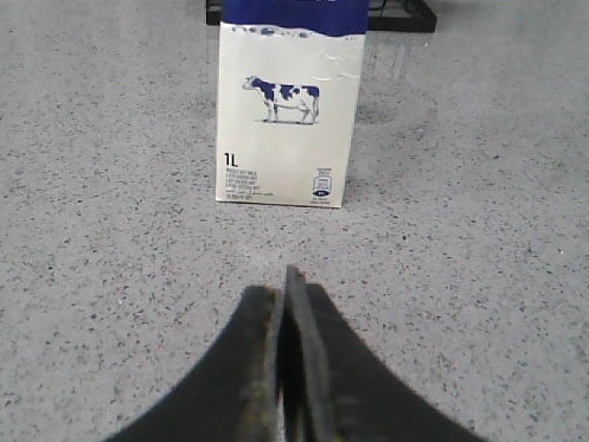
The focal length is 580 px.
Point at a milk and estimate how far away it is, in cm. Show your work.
Position in the image: (288, 75)
Edge pixels: (218, 63), (361, 70)
Apparent size = √((361 − 218)² + (70 − 63)²) = 143 px
Real size ≈ 7.0 cm
Depth = focal length × real size ÷ apparent size = 580 × 7.0 ÷ 143 = 28.4 cm
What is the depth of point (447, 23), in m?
0.61
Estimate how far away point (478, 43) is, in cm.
57.1
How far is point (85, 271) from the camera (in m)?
0.29
